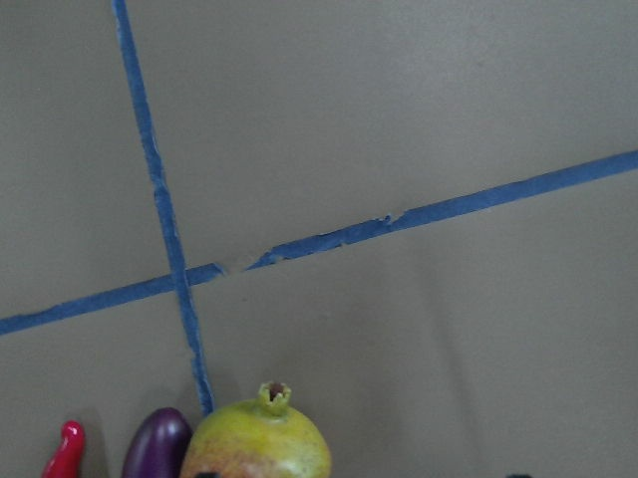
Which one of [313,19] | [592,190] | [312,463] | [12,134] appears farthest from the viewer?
[12,134]

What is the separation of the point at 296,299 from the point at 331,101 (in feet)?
0.385

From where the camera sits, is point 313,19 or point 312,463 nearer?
point 312,463

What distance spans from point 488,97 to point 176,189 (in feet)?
0.620

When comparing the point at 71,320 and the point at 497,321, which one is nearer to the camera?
the point at 497,321

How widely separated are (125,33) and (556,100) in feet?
0.863

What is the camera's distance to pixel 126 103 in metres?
0.290

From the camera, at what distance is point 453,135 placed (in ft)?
0.846

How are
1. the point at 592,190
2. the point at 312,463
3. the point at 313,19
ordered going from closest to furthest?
1. the point at 312,463
2. the point at 592,190
3. the point at 313,19

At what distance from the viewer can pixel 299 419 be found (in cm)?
23.5

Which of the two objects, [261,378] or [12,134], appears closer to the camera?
[261,378]

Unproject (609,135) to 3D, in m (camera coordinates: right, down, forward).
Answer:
(0.154, -0.054, 0.245)

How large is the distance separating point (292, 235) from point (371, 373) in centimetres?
8.9

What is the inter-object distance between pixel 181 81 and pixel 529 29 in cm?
20.5

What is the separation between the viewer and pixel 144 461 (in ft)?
0.796

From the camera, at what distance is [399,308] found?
25.5 centimetres

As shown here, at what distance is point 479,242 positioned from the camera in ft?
0.823

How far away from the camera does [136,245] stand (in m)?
0.281

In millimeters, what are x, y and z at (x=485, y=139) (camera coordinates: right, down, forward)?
(92, -54, 255)

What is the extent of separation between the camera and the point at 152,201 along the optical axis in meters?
0.282

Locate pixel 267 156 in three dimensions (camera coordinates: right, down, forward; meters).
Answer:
(-0.031, -0.048, 0.273)

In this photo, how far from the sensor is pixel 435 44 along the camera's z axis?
0.263 metres

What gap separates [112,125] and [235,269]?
0.401ft
